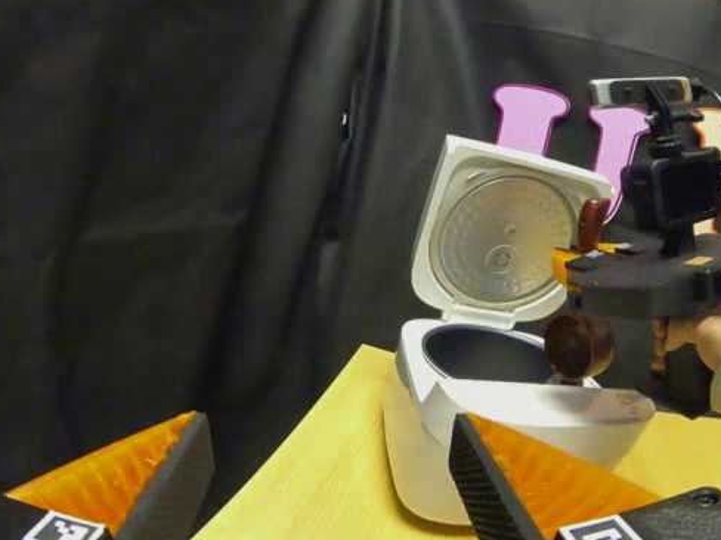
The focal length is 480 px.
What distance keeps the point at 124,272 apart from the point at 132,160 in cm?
13.7

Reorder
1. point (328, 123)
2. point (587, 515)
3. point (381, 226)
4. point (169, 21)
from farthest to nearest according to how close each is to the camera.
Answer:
point (381, 226) → point (328, 123) → point (169, 21) → point (587, 515)

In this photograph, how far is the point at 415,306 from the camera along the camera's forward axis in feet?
3.02

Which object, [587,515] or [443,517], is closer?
[587,515]

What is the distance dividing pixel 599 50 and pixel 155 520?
3.171ft

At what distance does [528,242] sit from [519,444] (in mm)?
500

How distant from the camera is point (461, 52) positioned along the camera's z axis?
0.83m

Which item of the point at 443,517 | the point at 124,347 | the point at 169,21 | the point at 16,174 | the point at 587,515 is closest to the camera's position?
the point at 587,515

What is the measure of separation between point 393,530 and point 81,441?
0.37m

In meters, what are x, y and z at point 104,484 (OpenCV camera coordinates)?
(-0.062, 0.063, 0.094)

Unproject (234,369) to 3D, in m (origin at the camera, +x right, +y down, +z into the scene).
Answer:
(-0.218, 0.203, 0.794)

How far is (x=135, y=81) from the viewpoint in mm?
379

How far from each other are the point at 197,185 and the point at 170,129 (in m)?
0.10

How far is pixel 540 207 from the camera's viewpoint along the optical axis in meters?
0.55

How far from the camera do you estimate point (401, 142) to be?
2.802 ft

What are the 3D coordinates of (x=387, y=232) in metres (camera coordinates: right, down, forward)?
(0.052, -0.081, 0.898)

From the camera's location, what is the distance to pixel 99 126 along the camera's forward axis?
363 millimetres

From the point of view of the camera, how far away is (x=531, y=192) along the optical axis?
0.54 metres

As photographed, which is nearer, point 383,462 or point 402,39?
point 383,462

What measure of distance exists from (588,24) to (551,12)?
79 millimetres

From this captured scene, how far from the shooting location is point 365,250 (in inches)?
36.06

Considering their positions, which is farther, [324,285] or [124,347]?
[324,285]

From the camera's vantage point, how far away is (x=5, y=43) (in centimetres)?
23.6
